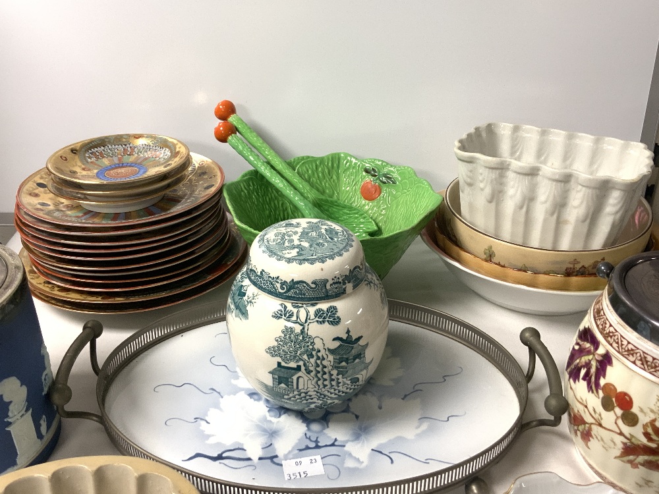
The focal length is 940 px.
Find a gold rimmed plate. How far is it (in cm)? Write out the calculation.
Location: (147, 295)
Opposite edges: (36, 297), (240, 267)
Size in pixels = √((240 − 36)² + (297 − 267)²) = 206 px
Physical size ≈ 20.9 cm
Depth = focal length × physical size ÷ size in pixels = 940 × 20.9 ÷ 206 = 95.4 cm
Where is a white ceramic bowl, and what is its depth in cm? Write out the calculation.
Location: (549, 184)
Opposite edges: (458, 176), (640, 192)
Size in pixels = √((640 − 458)² + (192 − 176)²) = 183 px
Physical size ≈ 17.8 cm
Depth = focal length × physical size ÷ size in pixels = 940 × 17.8 ÷ 183 = 91.4 cm
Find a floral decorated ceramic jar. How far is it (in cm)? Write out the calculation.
Location: (307, 315)
Opposite edges: (303, 219), (311, 412)
Size in pixels = √((311 − 303)² + (412 − 219)²) = 193 px
Physical size ≈ 16.1 cm
Depth = focal length × physical size ÷ size in pixels = 940 × 16.1 ÷ 193 = 78.4 cm
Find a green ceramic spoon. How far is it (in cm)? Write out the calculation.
Location: (300, 183)
Opposite edges: (217, 108), (368, 236)
Size in pixels = √((368 − 217)² + (236 − 108)²) = 198 px
Physical size ≈ 22.0 cm
Depth = focal length × physical size ÷ size in pixels = 940 × 22.0 ÷ 198 = 104.4 cm
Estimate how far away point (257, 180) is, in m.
1.06
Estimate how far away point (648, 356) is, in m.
0.72
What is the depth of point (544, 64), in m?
1.05
